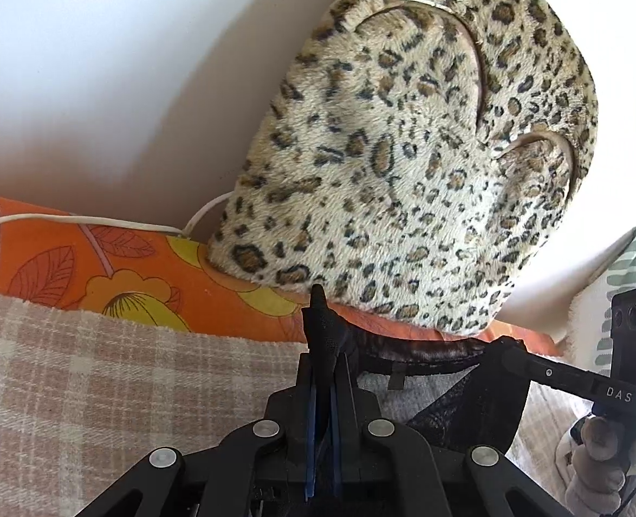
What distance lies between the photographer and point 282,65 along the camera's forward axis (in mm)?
242

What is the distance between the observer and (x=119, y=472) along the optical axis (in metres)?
0.113

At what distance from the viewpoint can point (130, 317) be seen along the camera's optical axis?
0.586ft

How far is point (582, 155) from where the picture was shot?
0.280 m

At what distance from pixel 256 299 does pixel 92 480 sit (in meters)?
0.173

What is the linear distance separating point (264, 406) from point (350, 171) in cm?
17.2

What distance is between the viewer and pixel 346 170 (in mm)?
239

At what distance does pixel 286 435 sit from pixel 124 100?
28.0 cm

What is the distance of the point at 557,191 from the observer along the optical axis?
0.995 ft

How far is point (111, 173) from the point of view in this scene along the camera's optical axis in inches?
10.56

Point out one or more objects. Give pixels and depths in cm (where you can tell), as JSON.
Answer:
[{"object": "plaid blanket", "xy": [58, 377], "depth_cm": 12.5}, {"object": "orange floral sheet", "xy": [85, 264], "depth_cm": 18.2}, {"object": "white cable", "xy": [32, 217]}, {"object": "striped pillow", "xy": [632, 265]}, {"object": "small black garment", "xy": [465, 405]}]

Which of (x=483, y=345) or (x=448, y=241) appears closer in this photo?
(x=483, y=345)

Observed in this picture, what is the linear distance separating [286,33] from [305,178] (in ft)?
0.411

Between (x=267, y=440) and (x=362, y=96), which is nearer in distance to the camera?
(x=267, y=440)

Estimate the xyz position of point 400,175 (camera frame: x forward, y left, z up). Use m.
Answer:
(0.249, -0.064, 0.065)

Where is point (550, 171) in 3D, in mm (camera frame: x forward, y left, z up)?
(290, -252, 98)

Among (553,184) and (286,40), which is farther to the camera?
(553,184)

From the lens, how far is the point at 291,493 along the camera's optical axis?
61 mm
